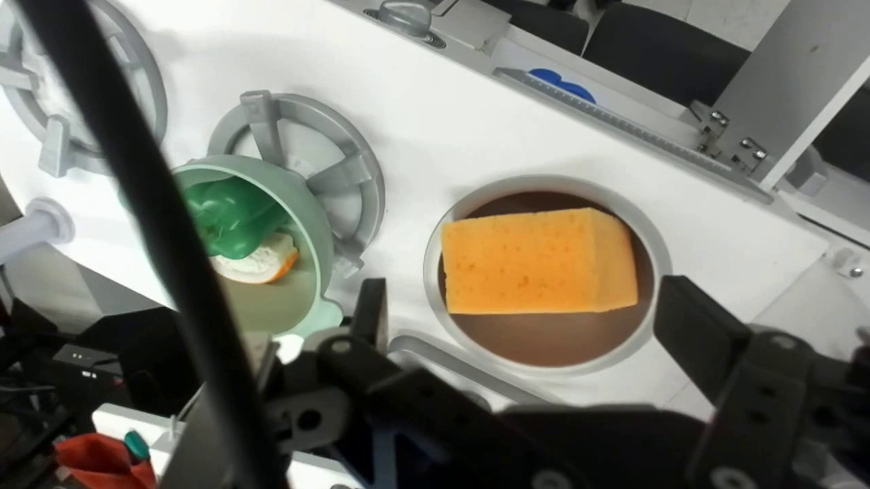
the sponge at 539,262 overall length: 120 mm
the sponge at 539,262 width across: 59 mm
sensor-to-sponge at 539,262 distance: 291 mm
